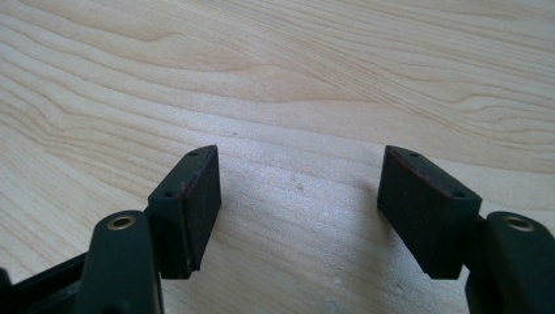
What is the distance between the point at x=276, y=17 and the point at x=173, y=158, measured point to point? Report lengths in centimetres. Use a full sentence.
The straight-line distance between the point at x=276, y=17 and the point at x=173, y=158 is 10.0 cm.

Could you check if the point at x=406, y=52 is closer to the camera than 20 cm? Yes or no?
yes

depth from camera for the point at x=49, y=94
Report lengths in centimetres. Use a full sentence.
The estimated depth of the point at x=49, y=94 from the camera is 13.2 cm.

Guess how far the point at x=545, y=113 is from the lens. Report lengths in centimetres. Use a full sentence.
Looking through the camera, the point at x=545, y=113 is about 12.8 cm away.

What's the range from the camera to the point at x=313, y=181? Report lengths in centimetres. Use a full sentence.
From the lens, the point at x=313, y=181 is about 11.1 cm away.

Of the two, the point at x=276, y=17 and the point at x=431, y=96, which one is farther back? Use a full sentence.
In terms of distance to the camera, between the point at x=276, y=17 and the point at x=431, y=96 the larger belongs to the point at x=276, y=17.

